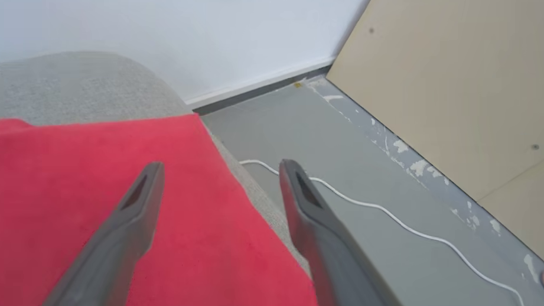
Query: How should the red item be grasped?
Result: Gently pinch a loose edge or corner.
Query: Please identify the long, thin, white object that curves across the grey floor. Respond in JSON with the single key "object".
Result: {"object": "cable"}
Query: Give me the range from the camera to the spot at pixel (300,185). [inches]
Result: around 3.8 inches
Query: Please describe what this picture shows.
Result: The picture shows a red cloth lying on a grey surface between two dark gripper fingers, with a grey floor, a white cord and a beige panel beyond it.
